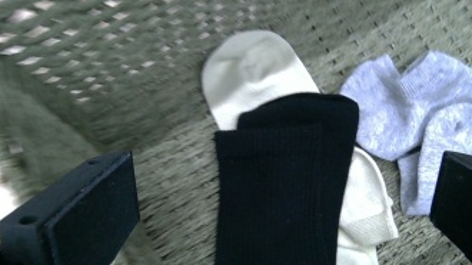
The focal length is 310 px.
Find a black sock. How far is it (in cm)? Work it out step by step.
Position in the image: (283, 158)
Opposite edges: (221, 207), (338, 214)
Size in the image = sqrt((338 - 221)^2 + (214 - 207)^2) = 117 px
True size: about 7.9 cm
Distance from the camera = focal length * true size / size in the image = 310 * 7.9 / 117 = 20.9 cm
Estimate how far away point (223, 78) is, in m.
0.22
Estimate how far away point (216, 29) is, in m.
0.21
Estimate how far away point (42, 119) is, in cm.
14.4
